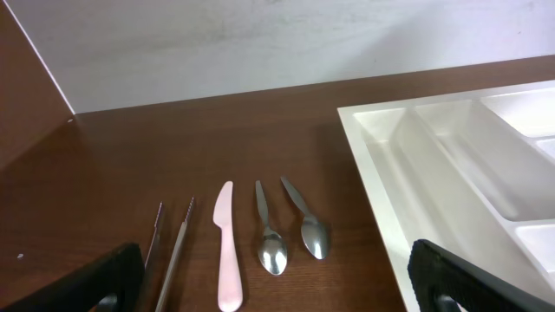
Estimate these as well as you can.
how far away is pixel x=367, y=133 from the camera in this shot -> 39.0 cm.
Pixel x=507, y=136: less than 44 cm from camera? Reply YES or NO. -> YES.
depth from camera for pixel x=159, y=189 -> 39.0 cm.
